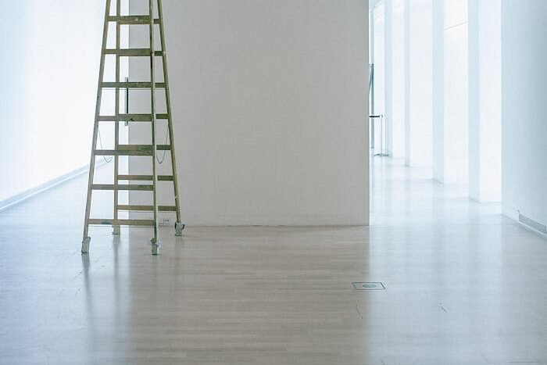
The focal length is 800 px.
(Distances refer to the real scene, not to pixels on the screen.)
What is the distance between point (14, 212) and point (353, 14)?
426 centimetres

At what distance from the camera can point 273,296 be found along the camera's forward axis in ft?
16.1

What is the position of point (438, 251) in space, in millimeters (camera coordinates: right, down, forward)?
(1319, 549, 6348)

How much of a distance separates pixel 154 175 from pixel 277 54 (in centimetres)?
215

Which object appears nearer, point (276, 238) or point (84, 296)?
point (84, 296)

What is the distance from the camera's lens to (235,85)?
7832mm

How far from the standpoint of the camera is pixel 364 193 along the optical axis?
25.6 feet

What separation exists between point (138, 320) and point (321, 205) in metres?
3.69

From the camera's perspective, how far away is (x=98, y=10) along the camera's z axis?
16.0 m

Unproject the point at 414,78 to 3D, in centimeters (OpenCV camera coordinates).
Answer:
(262, -193, 1476)

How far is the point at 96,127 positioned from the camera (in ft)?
21.2

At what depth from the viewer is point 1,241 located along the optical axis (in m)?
6.93

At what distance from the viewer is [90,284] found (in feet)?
17.3

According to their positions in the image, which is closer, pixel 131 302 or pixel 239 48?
pixel 131 302

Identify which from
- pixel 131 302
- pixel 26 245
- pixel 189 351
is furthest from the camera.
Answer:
pixel 26 245

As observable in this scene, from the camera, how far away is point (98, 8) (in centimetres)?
1595

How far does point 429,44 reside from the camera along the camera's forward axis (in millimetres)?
14859

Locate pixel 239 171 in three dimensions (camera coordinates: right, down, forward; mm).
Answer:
(-336, -108, 7859)

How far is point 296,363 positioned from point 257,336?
47 cm

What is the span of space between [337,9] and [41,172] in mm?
5480

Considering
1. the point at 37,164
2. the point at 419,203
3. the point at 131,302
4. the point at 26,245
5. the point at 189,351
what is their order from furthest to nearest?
1. the point at 37,164
2. the point at 419,203
3. the point at 26,245
4. the point at 131,302
5. the point at 189,351

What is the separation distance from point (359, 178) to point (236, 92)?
1.47 metres

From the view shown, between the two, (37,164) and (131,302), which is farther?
(37,164)
